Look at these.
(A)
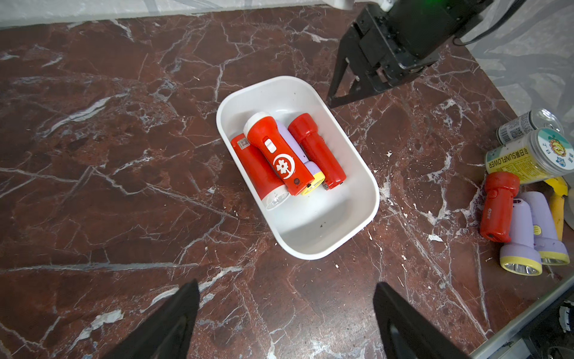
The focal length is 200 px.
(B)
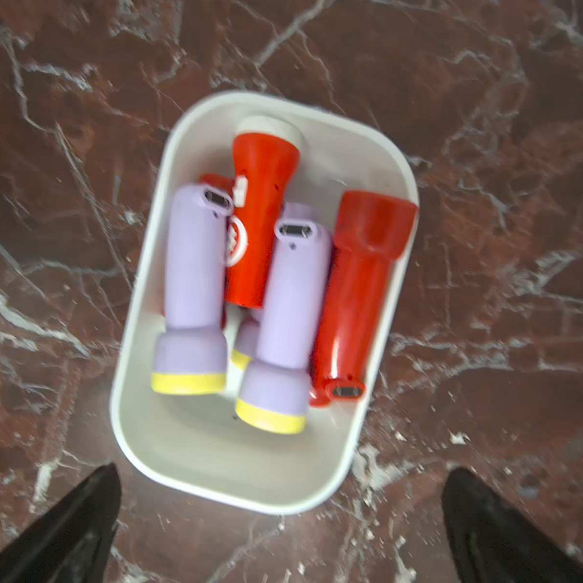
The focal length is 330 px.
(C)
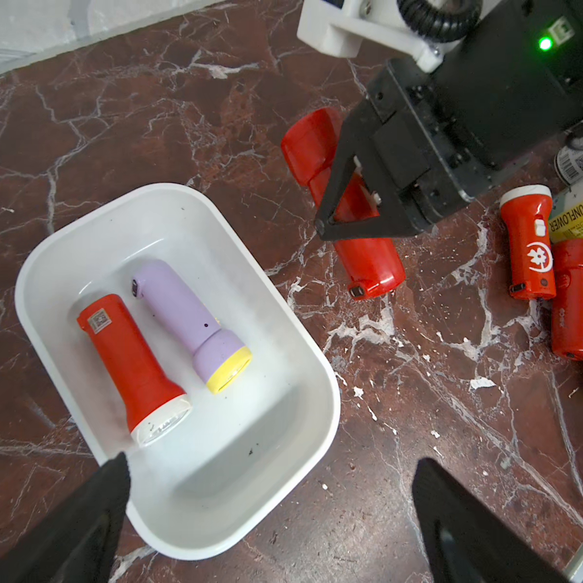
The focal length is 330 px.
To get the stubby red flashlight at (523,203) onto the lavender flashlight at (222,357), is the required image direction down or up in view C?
Down
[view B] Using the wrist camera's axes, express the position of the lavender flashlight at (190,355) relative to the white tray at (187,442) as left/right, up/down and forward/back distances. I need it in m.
Right: 0.021 m, up: 0.076 m and back: 0.068 m
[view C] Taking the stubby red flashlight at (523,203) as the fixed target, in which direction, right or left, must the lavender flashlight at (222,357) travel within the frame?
Right
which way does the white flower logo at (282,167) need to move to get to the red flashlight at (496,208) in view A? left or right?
Right
